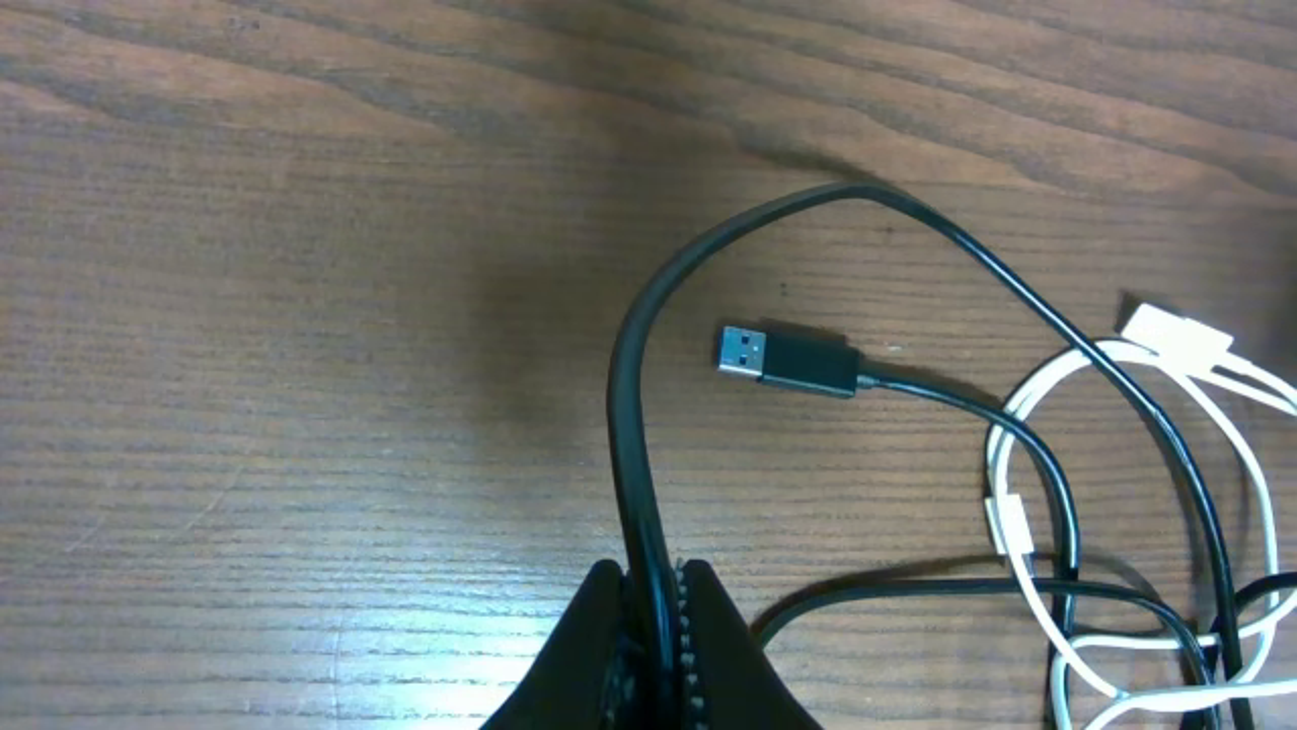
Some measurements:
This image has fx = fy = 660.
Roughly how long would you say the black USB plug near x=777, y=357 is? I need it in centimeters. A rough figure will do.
4 cm
